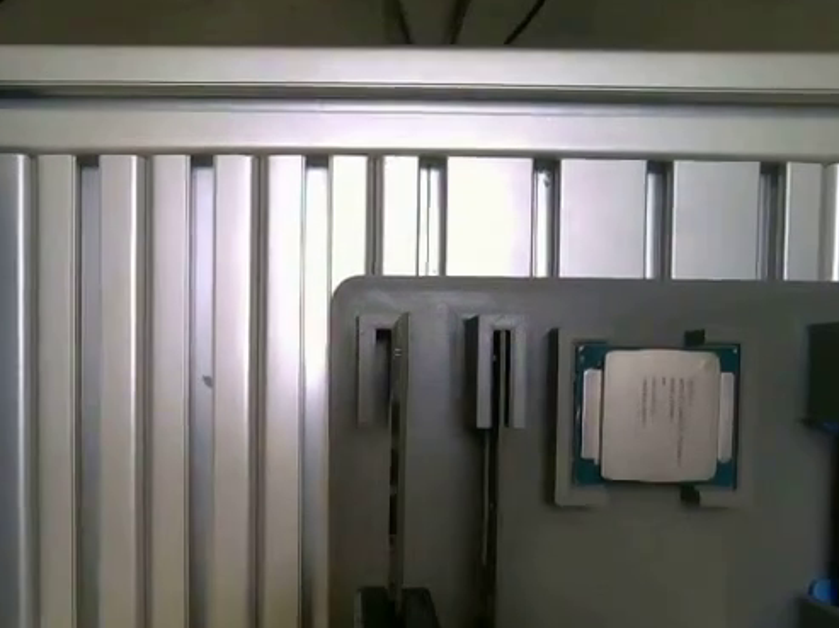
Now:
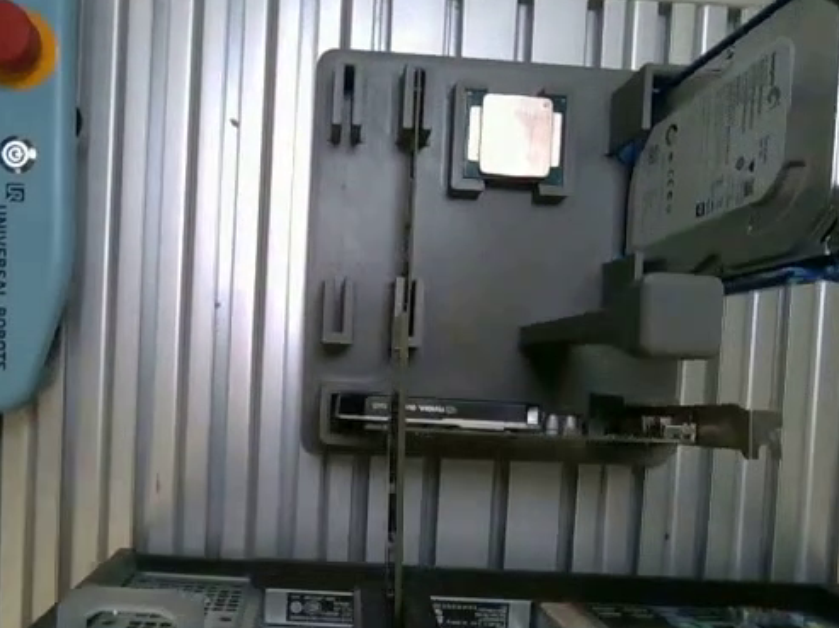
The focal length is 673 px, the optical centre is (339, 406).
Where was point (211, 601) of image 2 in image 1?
out of view
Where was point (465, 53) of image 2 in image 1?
[565, 263]
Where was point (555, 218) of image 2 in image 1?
[720, 527]
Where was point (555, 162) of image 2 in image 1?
[724, 454]
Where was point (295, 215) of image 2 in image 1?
[305, 528]
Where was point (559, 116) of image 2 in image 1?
[728, 378]
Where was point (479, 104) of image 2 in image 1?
[596, 367]
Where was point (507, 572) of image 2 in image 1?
out of view
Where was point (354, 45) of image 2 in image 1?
[389, 263]
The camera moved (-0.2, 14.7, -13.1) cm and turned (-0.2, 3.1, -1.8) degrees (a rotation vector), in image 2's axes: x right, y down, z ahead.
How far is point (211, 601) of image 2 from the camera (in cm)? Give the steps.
Match in image 1: out of view, so can't triangulate
Estimated depth ≈ 32.9 cm
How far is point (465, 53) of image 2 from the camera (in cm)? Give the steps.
Match in image 1: (565, 263)
Lens distortion: small
With the camera's turn undone = (565, 263) rotated by (0.2, -3.1, 1.8) degrees = (530, 269)
Disparity in y = 269 − 53 = 216 px
Pixels from centre = 269 − 406 = -137 px
Depth = (focal length × move down − pixels from centre × move ahead) / disparity = (673 × 14.7 − (-137) × (-13.1)) / 216 = (9893.1 − 1794.7) / 216 = 8098.4 / 216 = 37.5 cm
